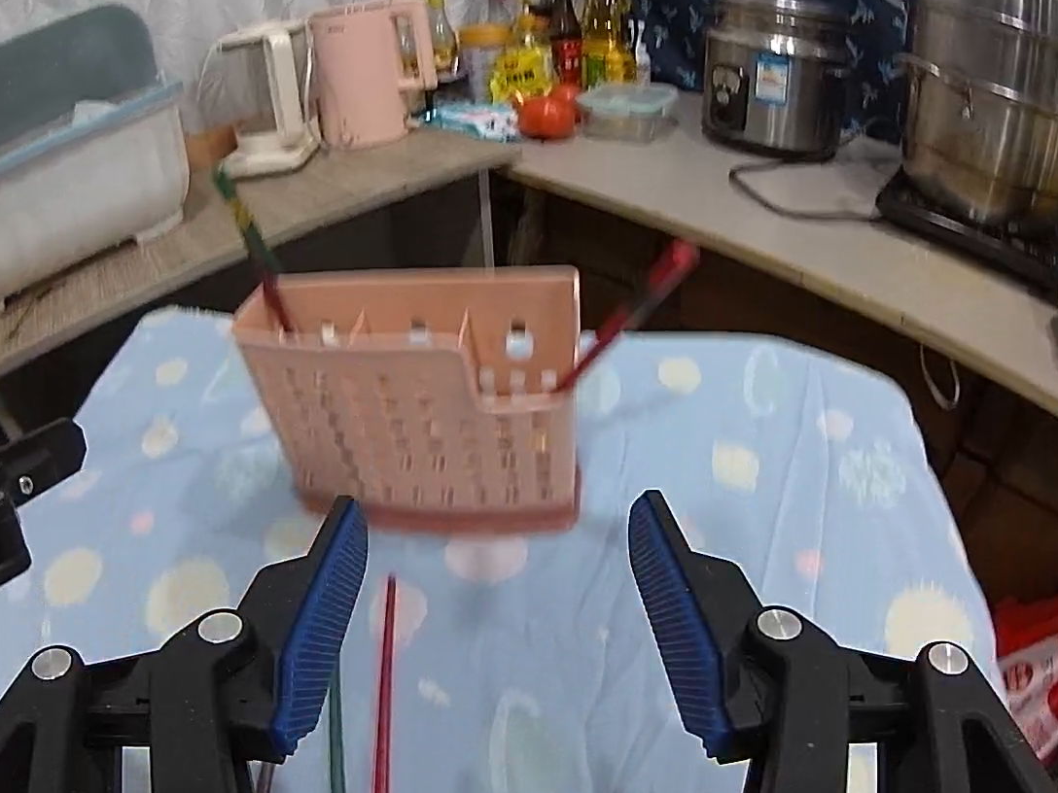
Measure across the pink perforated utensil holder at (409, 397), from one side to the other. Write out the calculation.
Actual size ≈ 15.7 cm
Opposite edges: (405, 271), (405, 529)
Size in the image = 529 − 271 = 258 px
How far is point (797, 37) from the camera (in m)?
0.710
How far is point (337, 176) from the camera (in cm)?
77.7
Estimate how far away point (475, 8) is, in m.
1.088
